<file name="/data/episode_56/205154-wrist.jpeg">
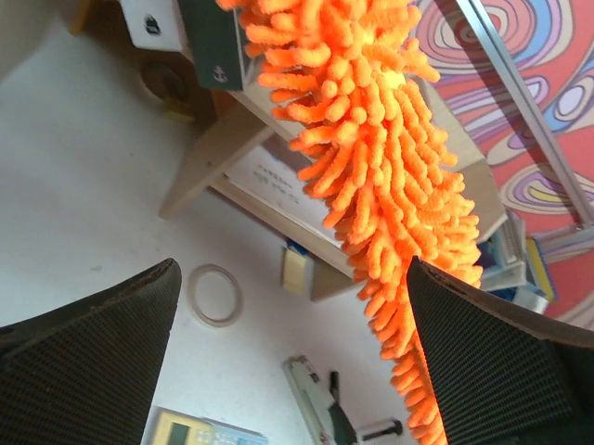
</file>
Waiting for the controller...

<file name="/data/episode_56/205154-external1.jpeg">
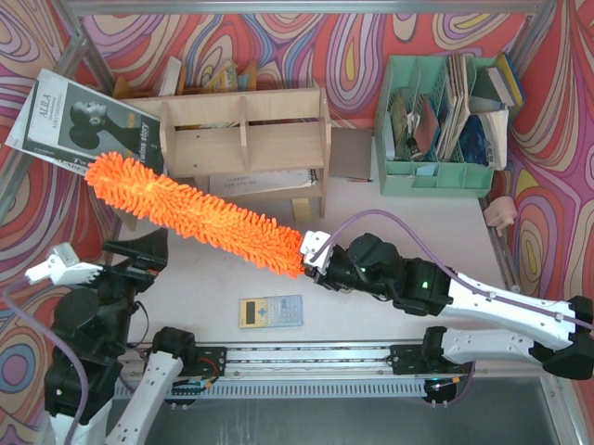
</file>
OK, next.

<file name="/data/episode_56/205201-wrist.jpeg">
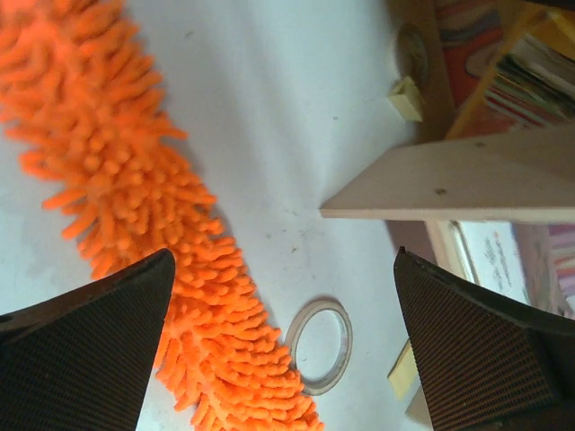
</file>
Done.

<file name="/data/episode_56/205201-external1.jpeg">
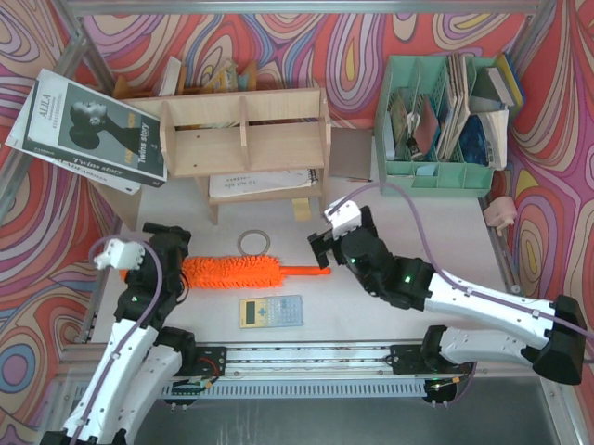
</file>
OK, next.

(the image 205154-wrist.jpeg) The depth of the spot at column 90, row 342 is 8.4 cm.
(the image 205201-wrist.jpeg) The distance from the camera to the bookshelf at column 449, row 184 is 29.5 cm.
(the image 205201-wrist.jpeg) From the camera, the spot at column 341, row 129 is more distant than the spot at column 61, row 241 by 16.8 cm.
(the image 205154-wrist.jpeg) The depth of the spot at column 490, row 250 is 89.0 cm.
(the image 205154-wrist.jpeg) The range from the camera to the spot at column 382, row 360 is 77.6 cm.
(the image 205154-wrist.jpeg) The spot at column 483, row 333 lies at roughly 8.9 cm from the camera.
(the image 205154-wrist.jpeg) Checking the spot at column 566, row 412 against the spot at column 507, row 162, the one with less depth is the spot at column 566, row 412.
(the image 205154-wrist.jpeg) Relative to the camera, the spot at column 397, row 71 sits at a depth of 17.1 cm.
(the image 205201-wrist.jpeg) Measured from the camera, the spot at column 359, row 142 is 40.5 cm away.
